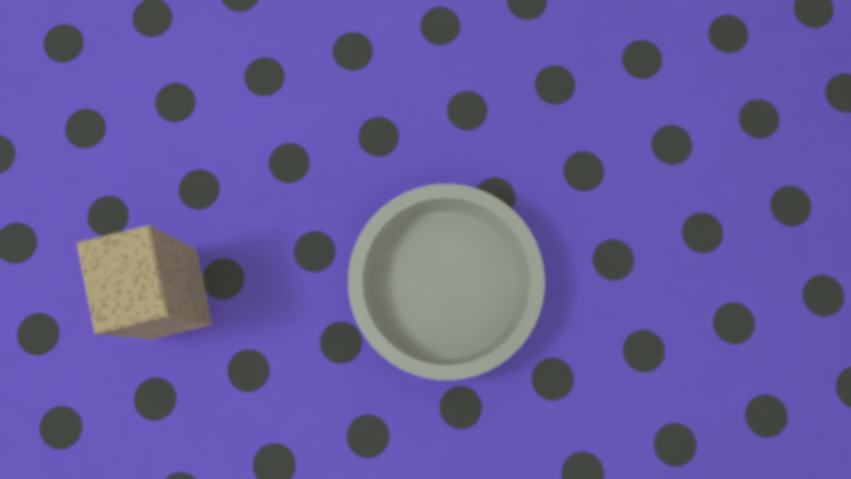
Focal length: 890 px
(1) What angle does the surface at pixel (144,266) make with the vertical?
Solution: ~90°.
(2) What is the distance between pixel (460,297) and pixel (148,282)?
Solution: ~11.2 centimeters.
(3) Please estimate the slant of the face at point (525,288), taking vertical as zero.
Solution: ~10°.
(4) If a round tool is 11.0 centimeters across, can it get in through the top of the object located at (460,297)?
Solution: No.
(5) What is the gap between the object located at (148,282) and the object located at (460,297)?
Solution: ~5.2 centimeters.
